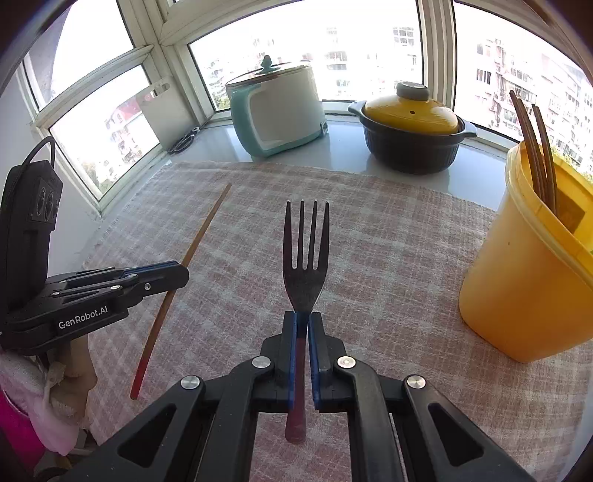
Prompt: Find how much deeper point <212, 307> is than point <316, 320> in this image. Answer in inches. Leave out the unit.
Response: 4.6

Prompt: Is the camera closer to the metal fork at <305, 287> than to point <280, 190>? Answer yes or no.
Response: Yes

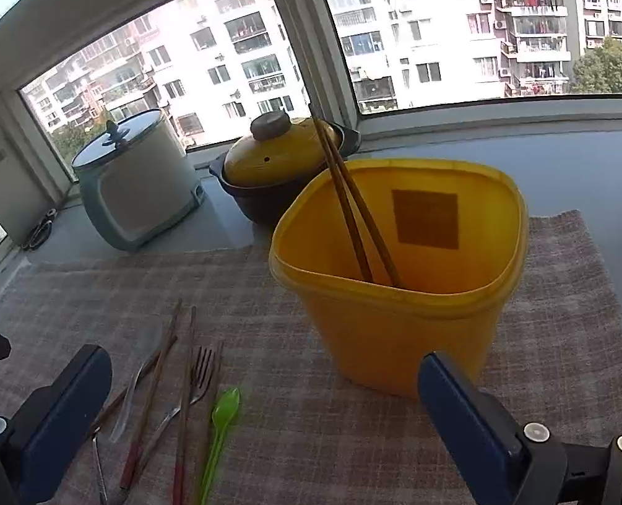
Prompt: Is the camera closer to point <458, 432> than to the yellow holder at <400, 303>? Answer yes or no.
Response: Yes

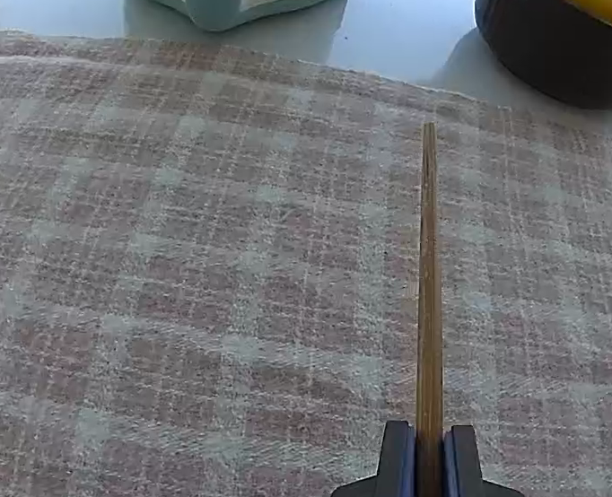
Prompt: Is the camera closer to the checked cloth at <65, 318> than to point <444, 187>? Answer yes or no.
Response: Yes

